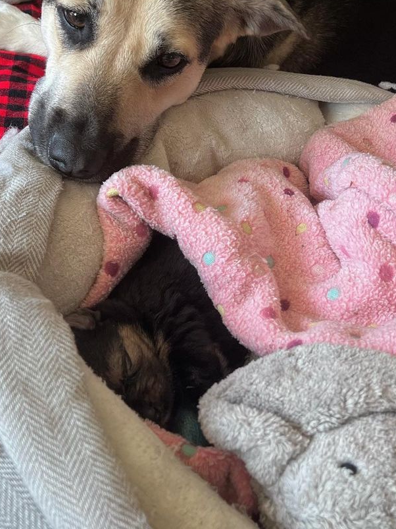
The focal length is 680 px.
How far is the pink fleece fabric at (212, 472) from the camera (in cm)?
38.6
